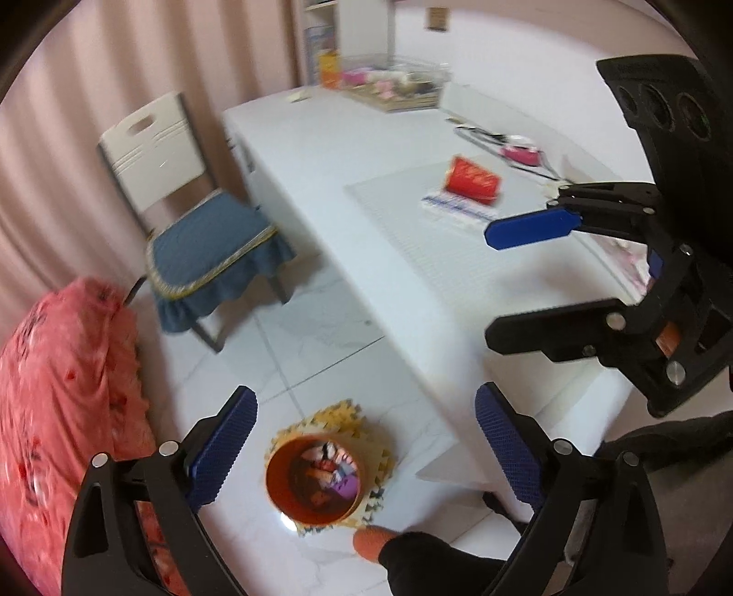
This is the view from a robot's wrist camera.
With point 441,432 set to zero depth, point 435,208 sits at -51 centimeters.
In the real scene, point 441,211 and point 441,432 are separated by 76 centimeters, point to point.
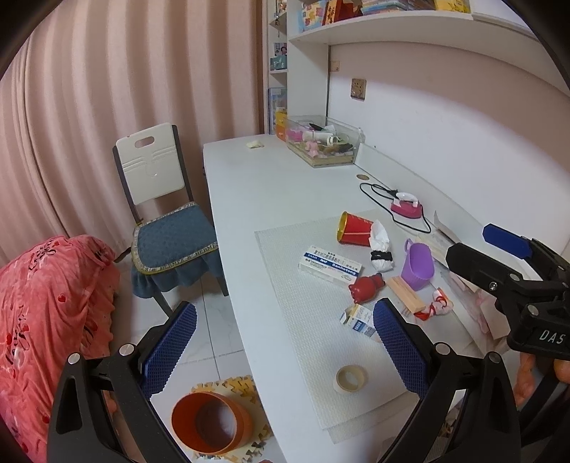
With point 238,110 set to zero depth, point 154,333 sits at -101 centimeters.
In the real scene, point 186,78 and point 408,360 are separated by 136 centimeters, point to point.
